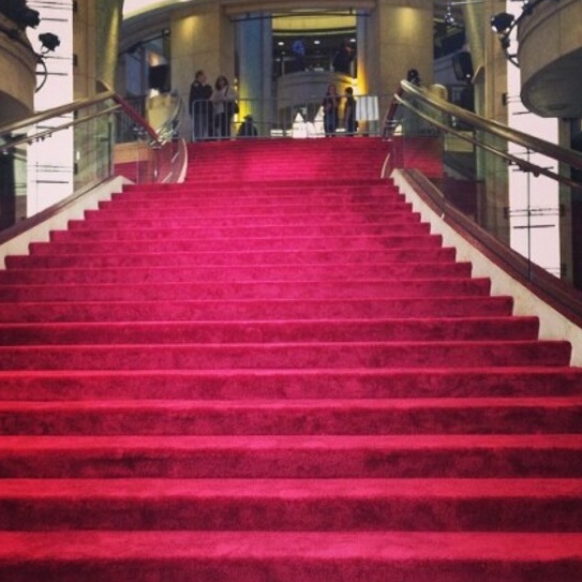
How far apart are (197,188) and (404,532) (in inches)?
213

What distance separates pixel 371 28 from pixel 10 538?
16938 millimetres

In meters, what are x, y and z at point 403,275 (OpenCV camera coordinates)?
(0.74, -0.10, 5.17)

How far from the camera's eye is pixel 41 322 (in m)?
4.60

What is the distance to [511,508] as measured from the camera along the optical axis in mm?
2741

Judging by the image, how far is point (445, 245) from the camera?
566cm

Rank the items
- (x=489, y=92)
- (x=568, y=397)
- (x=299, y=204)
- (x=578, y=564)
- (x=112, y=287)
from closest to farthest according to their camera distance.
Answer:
(x=578, y=564) < (x=568, y=397) < (x=112, y=287) < (x=299, y=204) < (x=489, y=92)

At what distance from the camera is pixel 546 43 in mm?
6991

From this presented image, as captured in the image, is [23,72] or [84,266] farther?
[23,72]

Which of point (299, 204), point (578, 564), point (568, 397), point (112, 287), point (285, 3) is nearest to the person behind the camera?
point (578, 564)

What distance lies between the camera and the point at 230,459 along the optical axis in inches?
120

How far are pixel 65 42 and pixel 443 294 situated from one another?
8843mm

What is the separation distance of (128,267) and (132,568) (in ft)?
10.3

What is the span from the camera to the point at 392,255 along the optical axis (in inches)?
216

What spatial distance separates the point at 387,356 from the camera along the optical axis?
3.90m

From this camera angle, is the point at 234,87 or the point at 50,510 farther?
the point at 234,87

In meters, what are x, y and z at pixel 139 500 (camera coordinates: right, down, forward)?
(-0.54, 0.74, 2.80)

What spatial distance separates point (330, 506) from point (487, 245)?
2780mm

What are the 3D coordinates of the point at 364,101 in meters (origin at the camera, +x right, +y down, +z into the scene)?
(1.55, -3.97, 16.41)

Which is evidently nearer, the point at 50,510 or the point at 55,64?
the point at 50,510

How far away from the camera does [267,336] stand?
4219 mm

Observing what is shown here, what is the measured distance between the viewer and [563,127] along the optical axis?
10.5 meters

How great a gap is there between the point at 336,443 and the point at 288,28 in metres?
21.5
